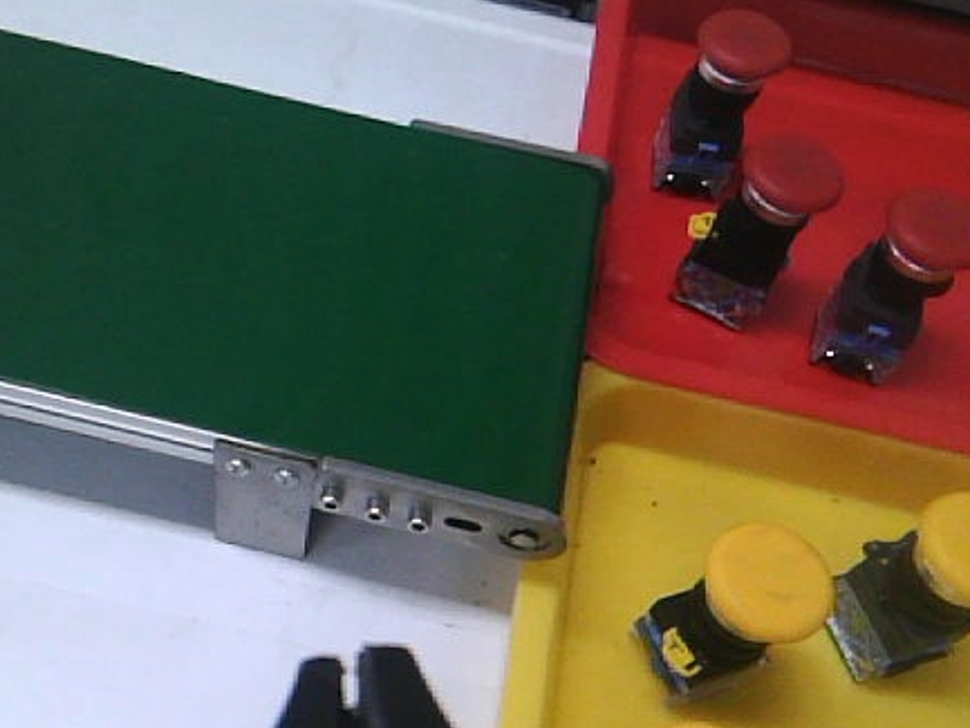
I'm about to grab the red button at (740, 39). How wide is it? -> About 3.5 cm.
